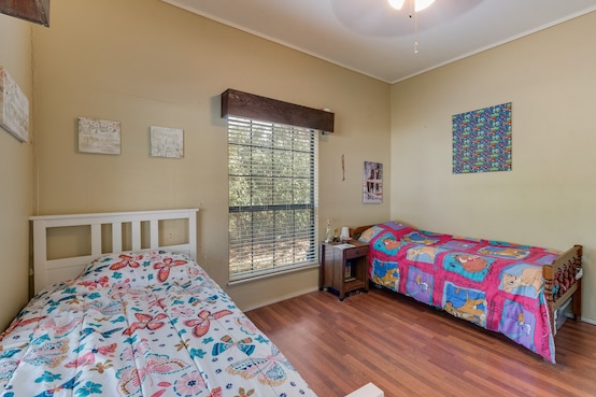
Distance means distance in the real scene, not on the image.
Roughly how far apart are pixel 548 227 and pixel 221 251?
3.25 metres

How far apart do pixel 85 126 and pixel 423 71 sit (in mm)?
3910

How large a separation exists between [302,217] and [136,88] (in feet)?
6.72

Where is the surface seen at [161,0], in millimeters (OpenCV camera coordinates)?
(-1177, -1707, 2217)

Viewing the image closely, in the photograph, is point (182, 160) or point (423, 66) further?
point (423, 66)

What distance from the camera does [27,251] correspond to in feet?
5.60

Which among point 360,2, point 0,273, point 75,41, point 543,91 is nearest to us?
point 0,273

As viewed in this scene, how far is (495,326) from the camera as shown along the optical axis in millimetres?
2203

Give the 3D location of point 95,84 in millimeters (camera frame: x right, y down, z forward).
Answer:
(-1545, -869, 1949)

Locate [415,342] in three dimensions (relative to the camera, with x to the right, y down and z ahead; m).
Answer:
(0.96, 1.17, 2.20)

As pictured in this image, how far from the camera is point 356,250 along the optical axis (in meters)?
3.09

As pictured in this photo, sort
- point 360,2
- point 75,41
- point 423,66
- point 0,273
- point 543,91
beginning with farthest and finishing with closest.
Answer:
point 423,66 → point 543,91 → point 360,2 → point 75,41 → point 0,273

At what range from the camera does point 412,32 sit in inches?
108

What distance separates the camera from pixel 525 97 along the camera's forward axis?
111 inches

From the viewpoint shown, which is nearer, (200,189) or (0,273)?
(0,273)

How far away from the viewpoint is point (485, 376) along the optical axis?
183 cm

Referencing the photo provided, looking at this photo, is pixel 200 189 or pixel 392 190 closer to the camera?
pixel 200 189

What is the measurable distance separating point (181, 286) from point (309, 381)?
105 centimetres

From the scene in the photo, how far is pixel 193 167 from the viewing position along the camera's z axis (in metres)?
2.38

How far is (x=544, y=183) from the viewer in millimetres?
2731

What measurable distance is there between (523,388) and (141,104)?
132 inches

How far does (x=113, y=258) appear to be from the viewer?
6.00 ft

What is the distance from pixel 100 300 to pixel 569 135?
408cm
